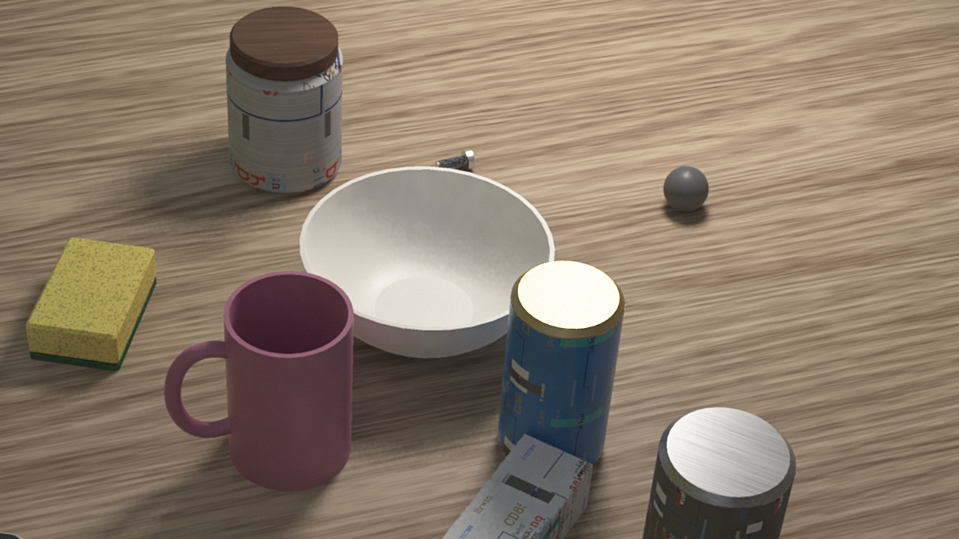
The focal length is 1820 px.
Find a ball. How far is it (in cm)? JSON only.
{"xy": [685, 189], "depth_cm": 128.6}
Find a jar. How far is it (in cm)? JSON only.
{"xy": [284, 99], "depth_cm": 123.7}
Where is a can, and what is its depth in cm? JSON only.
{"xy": [561, 358], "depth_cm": 103.5}
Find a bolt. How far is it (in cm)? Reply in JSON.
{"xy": [458, 161], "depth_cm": 132.1}
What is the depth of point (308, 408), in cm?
104.0
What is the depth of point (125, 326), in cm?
115.0
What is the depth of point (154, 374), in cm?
115.0
